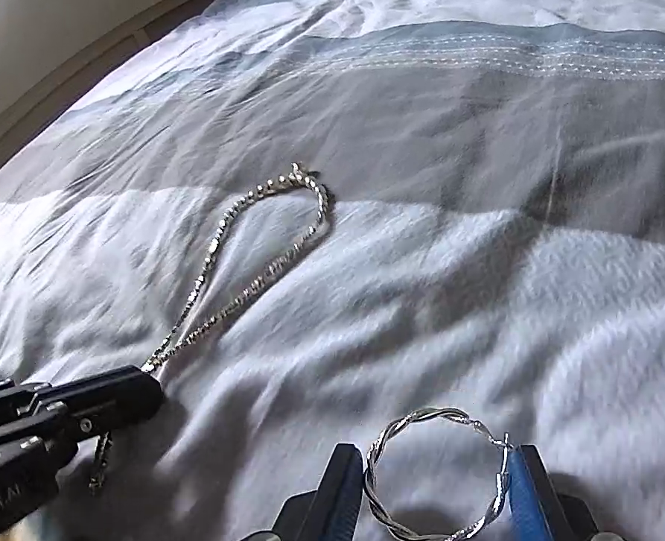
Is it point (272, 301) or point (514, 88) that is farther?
point (514, 88)

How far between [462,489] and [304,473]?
0.164 feet

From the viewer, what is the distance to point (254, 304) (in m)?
0.19

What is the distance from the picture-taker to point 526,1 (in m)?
0.40

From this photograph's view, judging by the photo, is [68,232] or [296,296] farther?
[68,232]

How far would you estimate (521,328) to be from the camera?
14.1cm

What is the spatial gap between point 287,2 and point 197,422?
2.691ft

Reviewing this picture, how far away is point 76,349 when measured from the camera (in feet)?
0.71

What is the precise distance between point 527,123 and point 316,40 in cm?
31.3

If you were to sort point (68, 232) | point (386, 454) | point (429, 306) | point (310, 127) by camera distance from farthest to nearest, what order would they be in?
point (68, 232), point (310, 127), point (429, 306), point (386, 454)

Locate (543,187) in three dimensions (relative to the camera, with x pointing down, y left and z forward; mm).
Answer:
(-38, -88, 179)

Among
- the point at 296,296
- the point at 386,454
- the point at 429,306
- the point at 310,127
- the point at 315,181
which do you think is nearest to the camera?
the point at 386,454

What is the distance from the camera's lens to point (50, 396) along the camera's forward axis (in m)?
0.15

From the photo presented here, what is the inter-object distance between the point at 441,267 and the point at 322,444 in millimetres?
78

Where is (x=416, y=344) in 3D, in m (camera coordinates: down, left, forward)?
(0.025, -0.028, 0.153)

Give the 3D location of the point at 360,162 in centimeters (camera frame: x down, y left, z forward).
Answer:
(-5.6, -1.3, 23.6)

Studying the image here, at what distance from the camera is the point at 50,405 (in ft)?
0.46

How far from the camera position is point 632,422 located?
0.340ft

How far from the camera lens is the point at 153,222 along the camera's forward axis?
26.6 cm

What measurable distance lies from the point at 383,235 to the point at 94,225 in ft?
0.74

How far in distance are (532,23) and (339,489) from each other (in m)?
0.40

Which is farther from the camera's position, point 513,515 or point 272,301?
point 272,301

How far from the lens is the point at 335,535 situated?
8.4cm
